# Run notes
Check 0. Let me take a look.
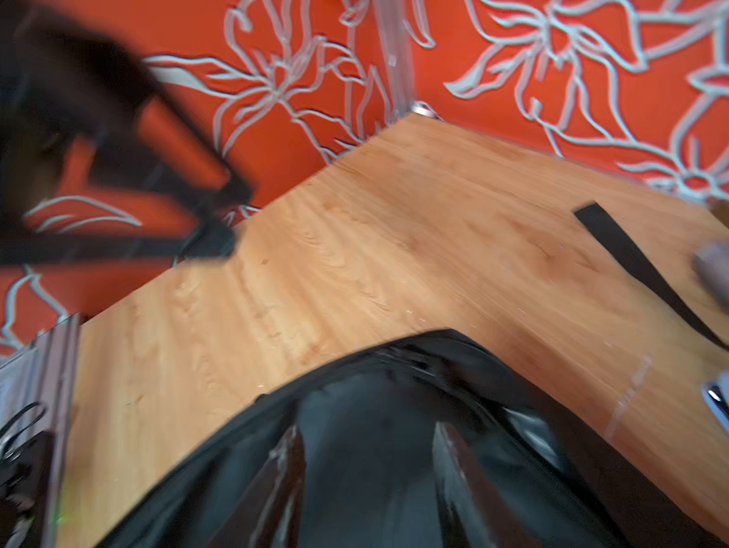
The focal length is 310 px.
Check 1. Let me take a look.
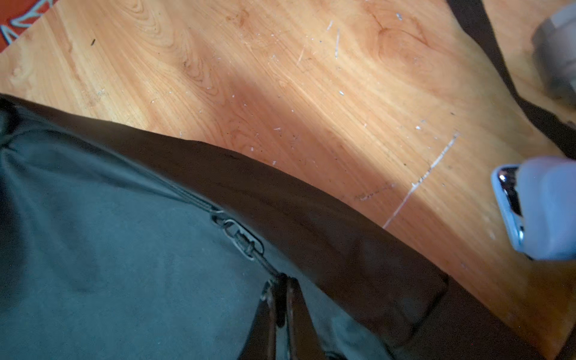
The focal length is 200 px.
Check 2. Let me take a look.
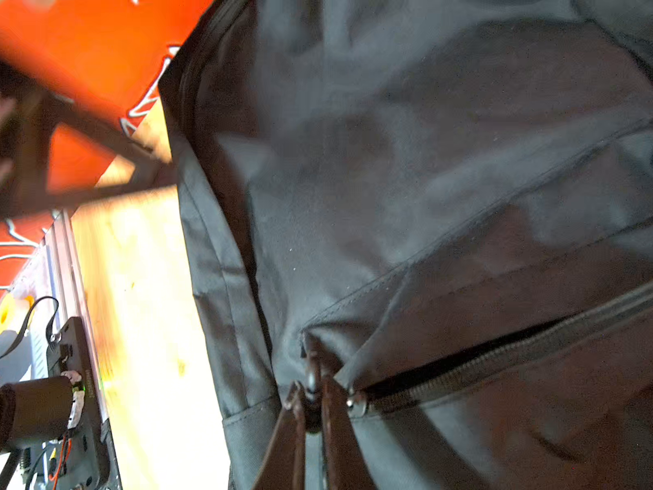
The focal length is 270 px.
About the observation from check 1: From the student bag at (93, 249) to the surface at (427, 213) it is 27 cm.
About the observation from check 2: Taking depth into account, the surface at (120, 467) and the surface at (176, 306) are 16 cm apart.
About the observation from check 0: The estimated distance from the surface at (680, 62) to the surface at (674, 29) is 3 cm.
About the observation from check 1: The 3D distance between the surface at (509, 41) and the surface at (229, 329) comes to 32 cm.
